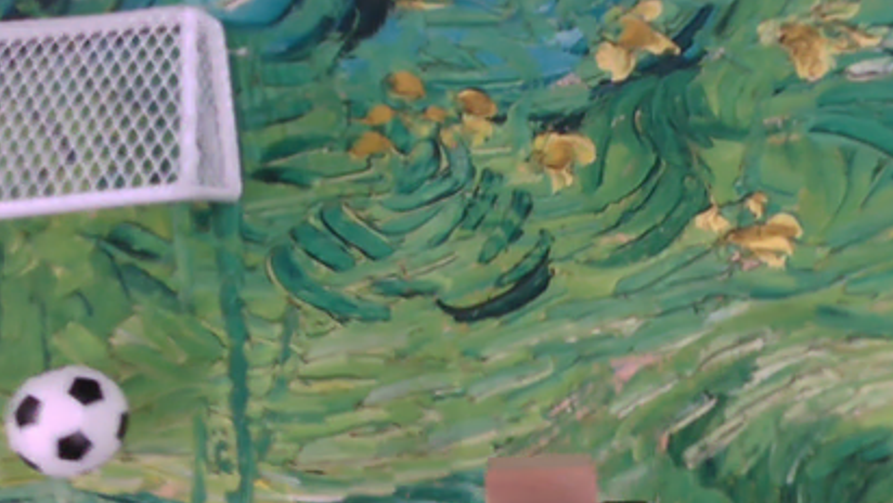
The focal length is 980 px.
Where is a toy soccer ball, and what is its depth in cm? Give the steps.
Pixel: (63, 419)
Edge pixels: (66, 367), (66, 478)
Span in pixels = 478 − 367 = 111 px
Actual span ≈ 3.4 cm
Distance = focal length × actual span ÷ span in pixels = 980 × 3.4 ÷ 111 = 30.0 cm
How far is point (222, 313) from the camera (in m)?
0.34
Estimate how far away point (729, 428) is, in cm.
34.6
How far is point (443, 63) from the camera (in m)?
0.34
